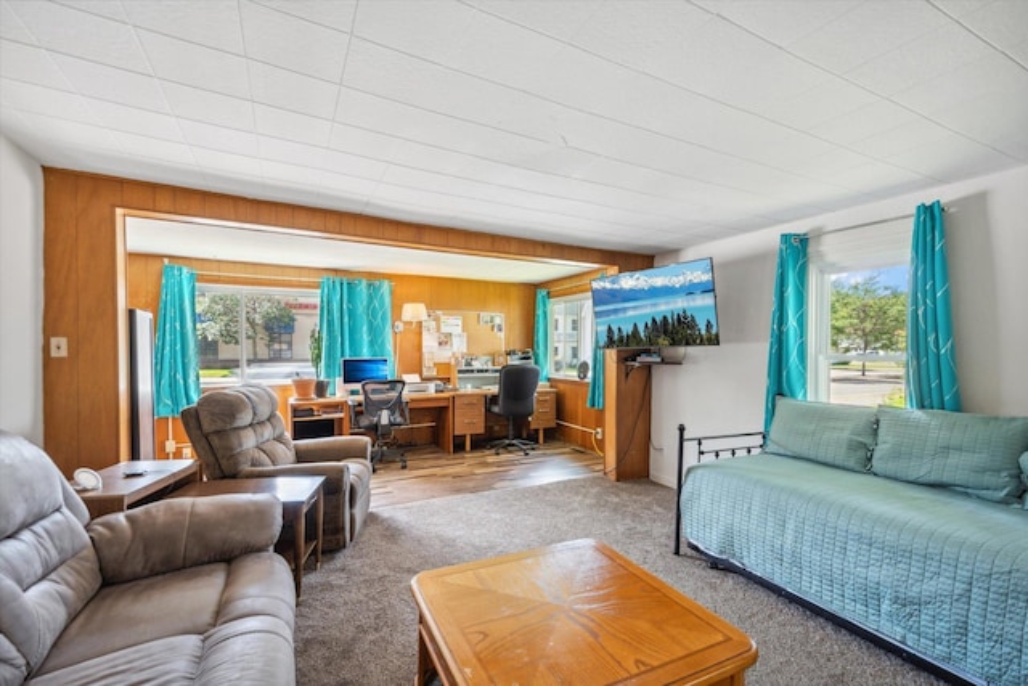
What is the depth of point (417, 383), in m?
5.578
